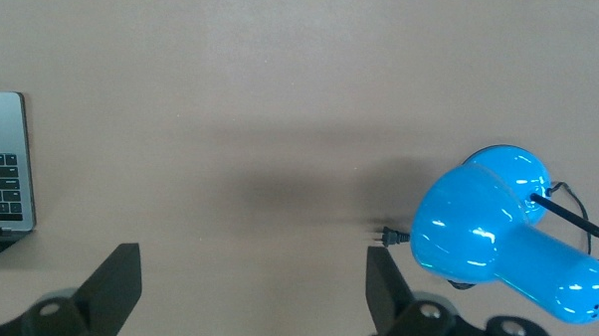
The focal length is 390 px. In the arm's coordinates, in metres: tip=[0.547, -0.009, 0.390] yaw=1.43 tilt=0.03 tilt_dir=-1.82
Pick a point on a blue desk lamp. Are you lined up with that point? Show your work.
Blue desk lamp: pixel (476, 235)
Going straight down, the gripper lands at: (282, 125)
Error right in the picture ~ 0.172 m
Error up in the picture ~ -0.065 m
Picture right, in the arm's axes = (cos(yaw), sin(yaw)) = (cos(1.43), sin(1.43)) = (0.140, 0.990)
Picture up, in the arm's axes = (-sin(yaw), cos(yaw)) = (-0.990, 0.140)
Move = error right * picture right + error up * picture up = 0.172 * (0.140, 0.990) + (-0.065) * (-0.990, 0.140) = (0.088, 0.161) m
New position = tip + move = (0.547, -0.009) + (0.088, 0.161) = (0.635, 0.152) m
Length of the move = sqrt(0.088**2 + 0.161**2) = 0.183 m
Lined up (within 0.02 m)? 0.183 >= 0.02, so no
